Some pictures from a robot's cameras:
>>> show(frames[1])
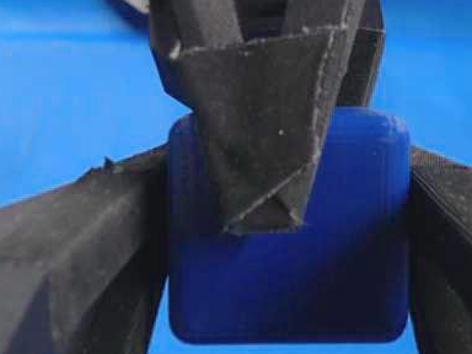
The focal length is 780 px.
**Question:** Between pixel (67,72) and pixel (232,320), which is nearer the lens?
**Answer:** Pixel (232,320) sits closer.

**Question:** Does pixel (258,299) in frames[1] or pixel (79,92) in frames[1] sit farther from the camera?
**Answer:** I'd go with pixel (79,92) in frames[1].

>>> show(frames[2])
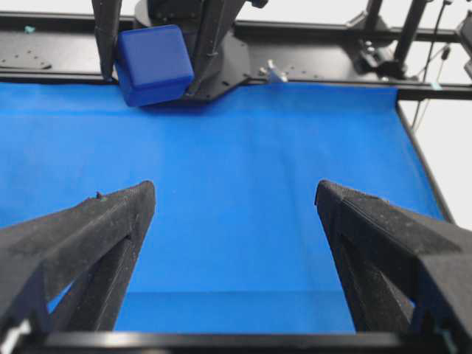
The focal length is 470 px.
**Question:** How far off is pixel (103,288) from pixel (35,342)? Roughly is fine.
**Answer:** Straight line: 4 centimeters.

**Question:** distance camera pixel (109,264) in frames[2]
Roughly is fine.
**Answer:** About 14 centimeters from the camera.

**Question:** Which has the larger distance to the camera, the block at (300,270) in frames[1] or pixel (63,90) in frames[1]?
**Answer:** It would be pixel (63,90) in frames[1].

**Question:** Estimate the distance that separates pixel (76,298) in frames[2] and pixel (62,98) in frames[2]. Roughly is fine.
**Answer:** Estimated: 54 centimeters.

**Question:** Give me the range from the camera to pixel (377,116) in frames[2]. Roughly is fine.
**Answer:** Somewhere near 65 centimeters.

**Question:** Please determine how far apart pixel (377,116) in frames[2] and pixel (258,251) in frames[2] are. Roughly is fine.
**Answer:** approx 29 centimeters

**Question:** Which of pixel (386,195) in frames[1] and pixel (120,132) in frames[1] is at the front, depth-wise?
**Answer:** That would be pixel (386,195) in frames[1].

